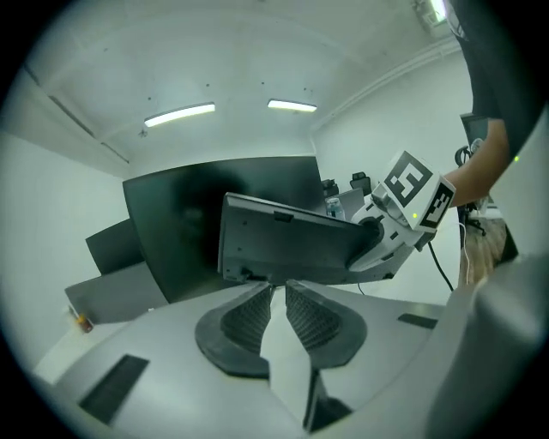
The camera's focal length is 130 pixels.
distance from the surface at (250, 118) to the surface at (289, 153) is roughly 1.49 m
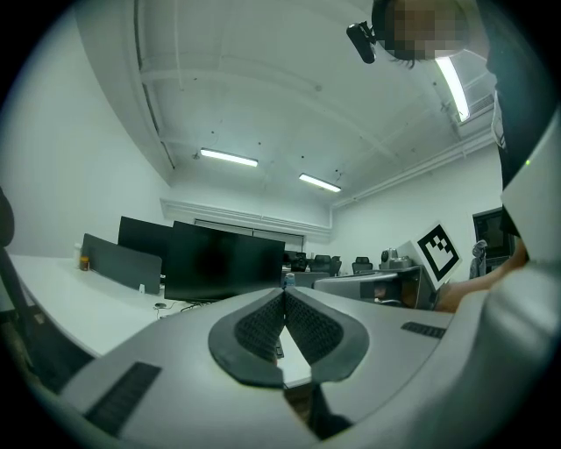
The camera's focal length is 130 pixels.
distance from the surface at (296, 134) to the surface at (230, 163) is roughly 2.02 m
